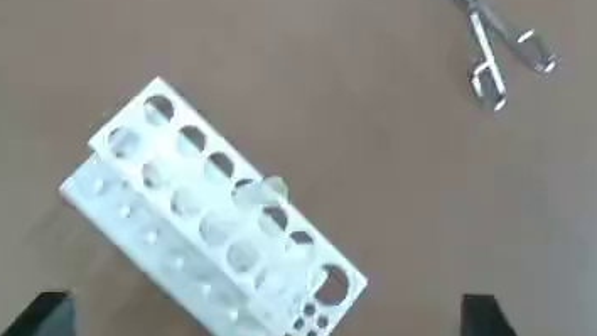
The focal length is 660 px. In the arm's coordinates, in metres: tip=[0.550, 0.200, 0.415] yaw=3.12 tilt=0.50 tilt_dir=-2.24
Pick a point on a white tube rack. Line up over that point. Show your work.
White tube rack: at (211, 242)
Where the gripper would land: (148, 280)
Gap right in the image ≈ 0.035 m
Gap up in the image ≈ 0.028 m
Image right, in the arm's axes = (cos(yaw), sin(yaw)) = (cos(3.12), sin(3.12)) = (-1.000, 0.022)
Image up, in the arm's axes = (-sin(yaw), cos(yaw)) = (-0.022, -1.000)
Move = gap right * image right + gap up * image up = 0.035 * (-1.000, 0.022) + 0.028 * (-0.022, -1.000) = (-0.036, -0.027) m
New position = tip + move = (0.550, 0.200) + (-0.036, -0.027) = (0.514, 0.173) m
Length of the move = sqrt((-0.036)^2 + (-0.027)^2) = 0.045 m
Lined up already (within 0.02 m)? 0.045 >= 0.02, so no
